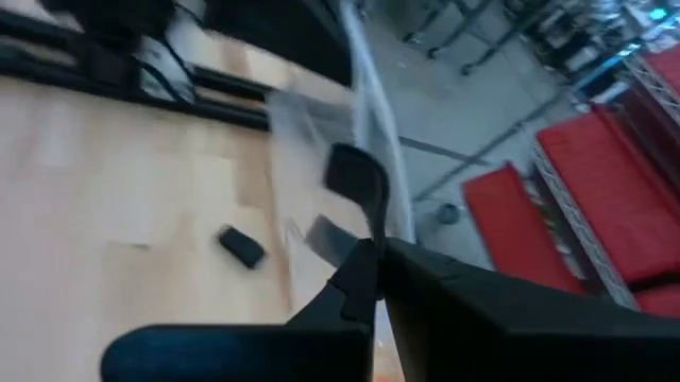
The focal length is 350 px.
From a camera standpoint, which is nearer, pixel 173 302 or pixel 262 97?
pixel 173 302

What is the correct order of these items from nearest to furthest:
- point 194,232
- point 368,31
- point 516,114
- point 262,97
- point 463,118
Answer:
point 194,232
point 262,97
point 368,31
point 463,118
point 516,114

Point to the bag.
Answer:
[319, 126]

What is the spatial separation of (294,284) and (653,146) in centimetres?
119.6

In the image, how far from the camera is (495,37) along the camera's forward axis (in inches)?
135.84

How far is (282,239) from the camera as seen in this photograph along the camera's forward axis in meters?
0.405

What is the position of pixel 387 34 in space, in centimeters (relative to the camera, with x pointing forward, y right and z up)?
(284.4, 37.8, 132.1)

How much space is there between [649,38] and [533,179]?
0.511 meters

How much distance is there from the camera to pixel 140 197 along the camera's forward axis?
0.337m

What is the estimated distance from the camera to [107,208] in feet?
1.033

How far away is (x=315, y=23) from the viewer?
0.493ft

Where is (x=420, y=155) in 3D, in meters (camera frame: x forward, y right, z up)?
(2.126, 0.485, 0.236)

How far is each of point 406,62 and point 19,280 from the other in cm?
286.6

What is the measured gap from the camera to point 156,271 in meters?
0.312

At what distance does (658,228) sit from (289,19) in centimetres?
119.1

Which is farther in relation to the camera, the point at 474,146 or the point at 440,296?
the point at 474,146

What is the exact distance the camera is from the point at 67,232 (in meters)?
0.288

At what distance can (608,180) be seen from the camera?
3.329ft
